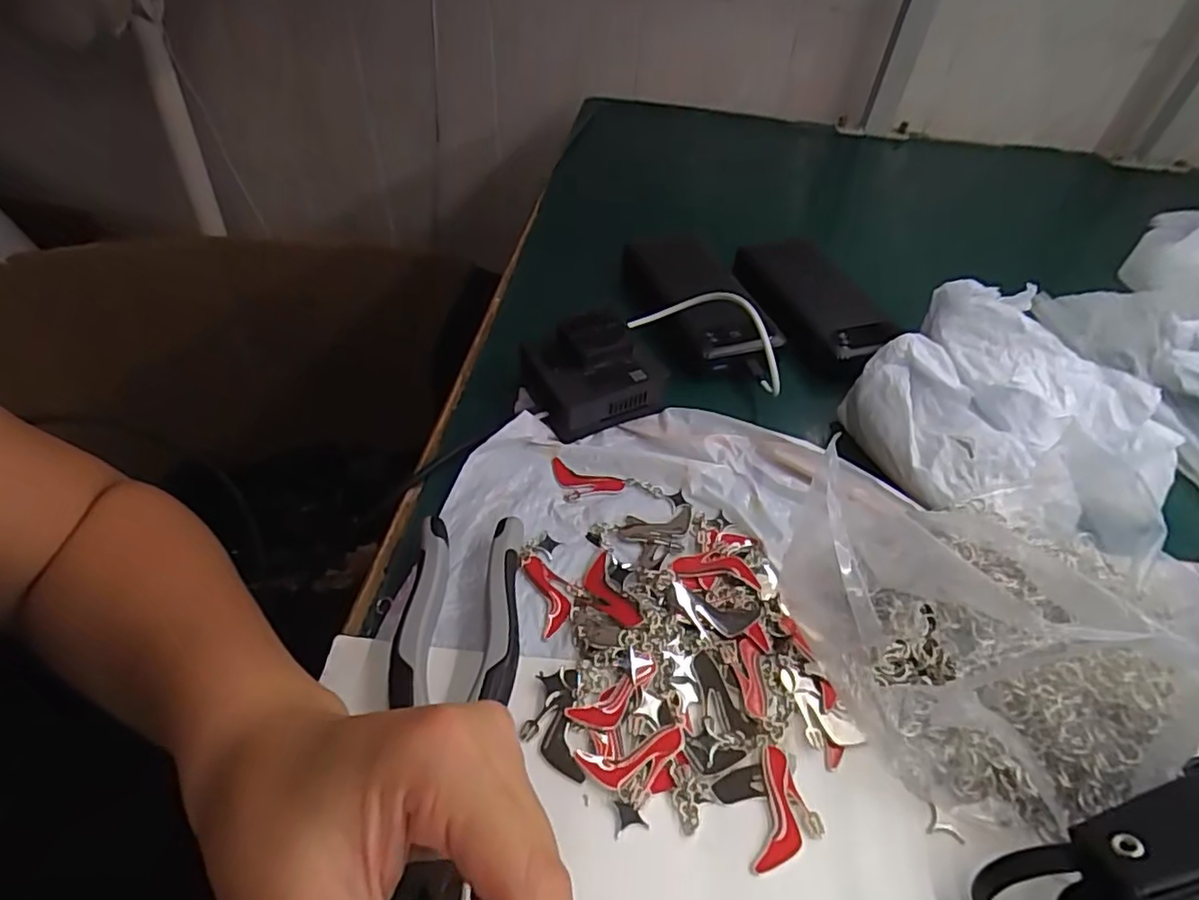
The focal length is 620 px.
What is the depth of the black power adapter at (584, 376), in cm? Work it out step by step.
Opposite edges: (540, 409), (644, 344)
Actual span: about 8.0 cm
Span in pixels = sqrt((644 - 540)^2 + (409 - 344)^2) = 123 px
Distance from the camera = focal length * actual span / span in pixels = 620 * 8.0 / 123 = 40.3 cm
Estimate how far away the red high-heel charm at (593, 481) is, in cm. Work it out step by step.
Opposite edges: (551, 462), (625, 487)
Actual span: about 4.7 cm
Span in pixels = sqrt((625 - 551)^2 + (487 - 462)^2) = 78 px
Distance from the camera = focal length * actual span / span in pixels = 620 * 4.7 / 78 = 37.4 cm
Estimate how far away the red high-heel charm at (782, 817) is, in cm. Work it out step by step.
Opposite edges: (777, 746), (766, 873)
Actual span: about 5.2 cm
Span in pixels = sqrt((777 - 766)^2 + (873 - 746)^2) = 127 px
Distance from the camera = focal length * actual span / span in pixels = 620 * 5.2 / 127 = 25.4 cm
